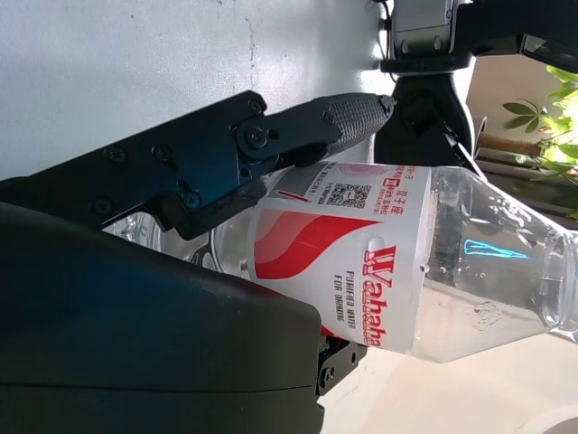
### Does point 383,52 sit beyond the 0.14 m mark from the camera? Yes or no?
Yes.

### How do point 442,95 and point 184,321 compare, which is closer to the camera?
The closer one is point 184,321.

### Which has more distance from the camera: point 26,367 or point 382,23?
Point 382,23 is the farther one.

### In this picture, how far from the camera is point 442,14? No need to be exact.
About 0.25 m.

